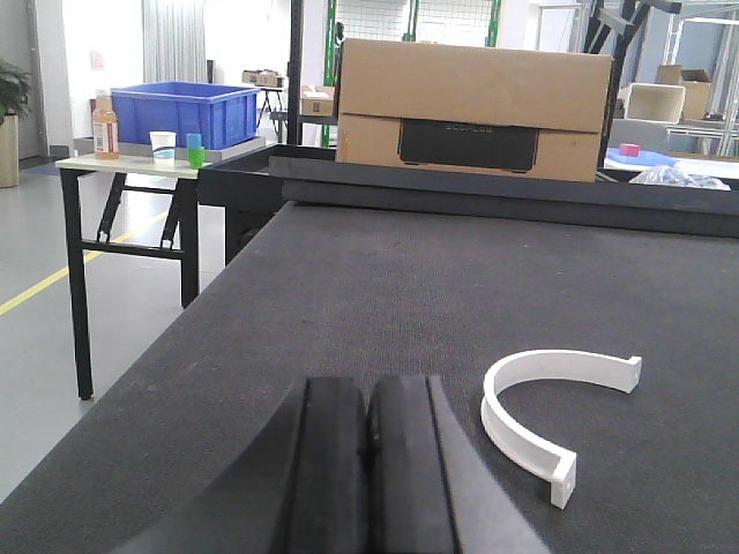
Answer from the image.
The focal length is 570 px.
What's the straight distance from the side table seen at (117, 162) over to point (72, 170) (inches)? 4.3 in.
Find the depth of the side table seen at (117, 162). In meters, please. 1.523 m.
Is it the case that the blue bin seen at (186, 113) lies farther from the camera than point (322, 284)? Yep.
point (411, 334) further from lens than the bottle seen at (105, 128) Nope.
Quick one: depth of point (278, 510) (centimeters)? 7.4 cm.
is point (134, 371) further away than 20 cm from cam Yep.
